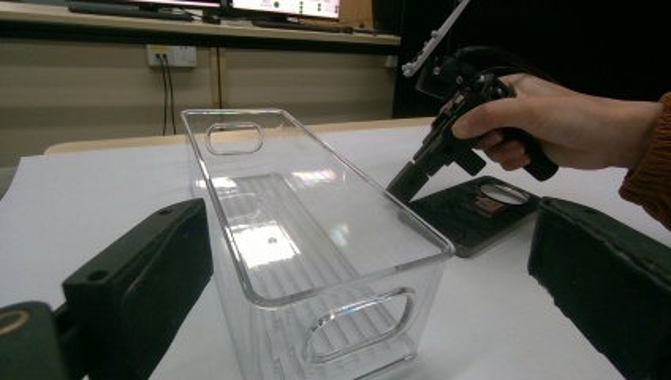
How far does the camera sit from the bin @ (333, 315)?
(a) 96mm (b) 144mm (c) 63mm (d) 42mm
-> (b) 144mm
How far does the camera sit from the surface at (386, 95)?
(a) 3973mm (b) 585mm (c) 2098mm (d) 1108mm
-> (c) 2098mm
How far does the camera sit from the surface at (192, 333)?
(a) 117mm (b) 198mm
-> (b) 198mm
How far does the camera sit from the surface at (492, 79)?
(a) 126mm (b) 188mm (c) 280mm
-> (c) 280mm
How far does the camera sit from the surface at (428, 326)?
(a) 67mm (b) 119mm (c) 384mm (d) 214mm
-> (d) 214mm
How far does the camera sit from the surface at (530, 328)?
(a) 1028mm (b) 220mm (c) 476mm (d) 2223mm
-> (b) 220mm
